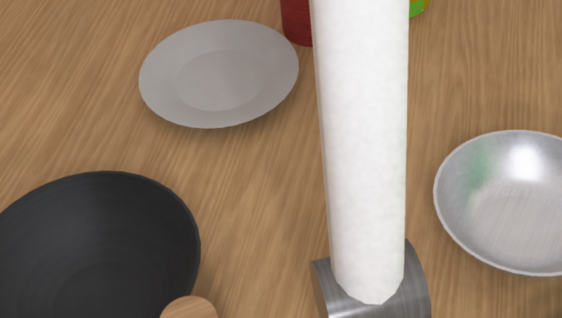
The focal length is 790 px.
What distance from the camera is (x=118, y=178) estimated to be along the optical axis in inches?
27.44

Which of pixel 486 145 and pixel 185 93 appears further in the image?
pixel 185 93

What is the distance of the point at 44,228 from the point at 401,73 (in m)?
0.464

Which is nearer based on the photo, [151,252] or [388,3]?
[388,3]

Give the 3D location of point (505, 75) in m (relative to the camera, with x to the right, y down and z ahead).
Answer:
(0.236, -0.088, 0.830)

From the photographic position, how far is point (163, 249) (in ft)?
2.267

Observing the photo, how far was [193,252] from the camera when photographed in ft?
2.133

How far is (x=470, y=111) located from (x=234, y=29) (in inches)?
11.06

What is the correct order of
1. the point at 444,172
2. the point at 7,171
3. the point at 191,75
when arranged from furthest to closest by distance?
1. the point at 191,75
2. the point at 7,171
3. the point at 444,172

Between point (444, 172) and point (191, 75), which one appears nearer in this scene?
point (444, 172)

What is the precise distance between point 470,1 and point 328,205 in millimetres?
595

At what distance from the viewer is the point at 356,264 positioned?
40.5cm

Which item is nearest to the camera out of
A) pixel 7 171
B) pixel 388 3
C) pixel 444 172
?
pixel 388 3

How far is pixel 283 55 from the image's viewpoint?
858 millimetres

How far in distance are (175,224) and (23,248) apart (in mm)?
136

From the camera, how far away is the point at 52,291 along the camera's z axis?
2.254ft

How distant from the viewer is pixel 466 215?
70.3cm

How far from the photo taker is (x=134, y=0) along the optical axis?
0.969 m

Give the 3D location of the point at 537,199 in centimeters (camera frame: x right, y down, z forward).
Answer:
(23.2, 3.6, 71.4)

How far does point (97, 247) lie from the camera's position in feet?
2.334

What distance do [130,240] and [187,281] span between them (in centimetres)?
9.1

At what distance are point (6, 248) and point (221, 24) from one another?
1.182ft

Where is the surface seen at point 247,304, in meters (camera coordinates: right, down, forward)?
(-0.028, 0.124, 0.669)
